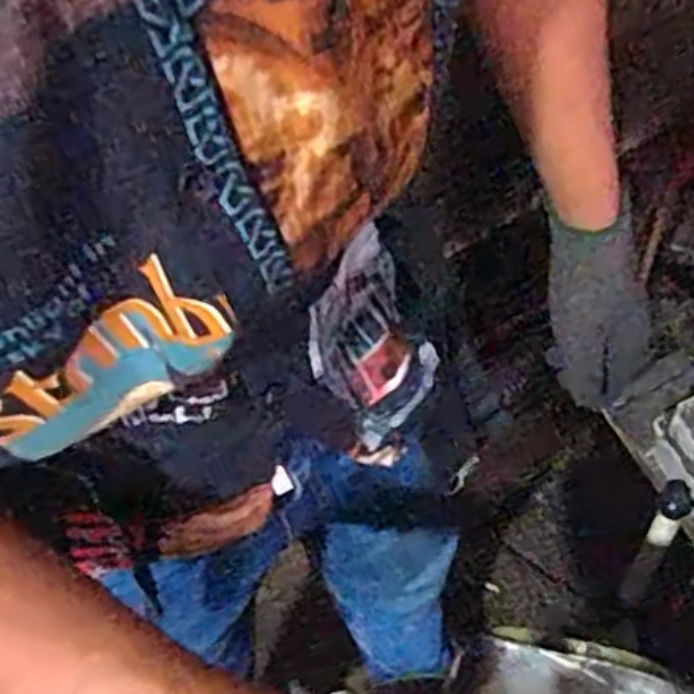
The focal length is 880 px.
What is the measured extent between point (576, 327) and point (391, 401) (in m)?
0.167

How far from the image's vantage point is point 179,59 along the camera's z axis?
0.808 ft

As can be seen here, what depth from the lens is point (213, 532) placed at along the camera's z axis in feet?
1.634

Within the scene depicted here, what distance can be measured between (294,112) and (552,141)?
0.274 metres

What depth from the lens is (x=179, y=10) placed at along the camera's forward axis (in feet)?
0.787

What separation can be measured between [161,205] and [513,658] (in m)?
0.345

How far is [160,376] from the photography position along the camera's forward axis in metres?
0.340

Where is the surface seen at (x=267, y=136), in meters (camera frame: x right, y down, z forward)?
(-0.021, -0.061, 0.282)

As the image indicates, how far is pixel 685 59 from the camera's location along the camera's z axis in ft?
5.507

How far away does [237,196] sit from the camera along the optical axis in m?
0.281

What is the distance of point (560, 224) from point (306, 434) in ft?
0.728

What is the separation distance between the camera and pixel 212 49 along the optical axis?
0.837ft

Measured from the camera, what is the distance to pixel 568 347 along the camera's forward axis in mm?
609

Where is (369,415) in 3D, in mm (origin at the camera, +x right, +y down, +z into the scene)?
(14, 40, 502)

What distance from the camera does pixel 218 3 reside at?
247 millimetres

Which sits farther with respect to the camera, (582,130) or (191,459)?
(582,130)

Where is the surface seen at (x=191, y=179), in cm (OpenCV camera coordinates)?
(-4.2, -4.6, 27.1)

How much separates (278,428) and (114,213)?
212 millimetres

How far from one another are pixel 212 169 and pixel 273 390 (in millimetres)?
183
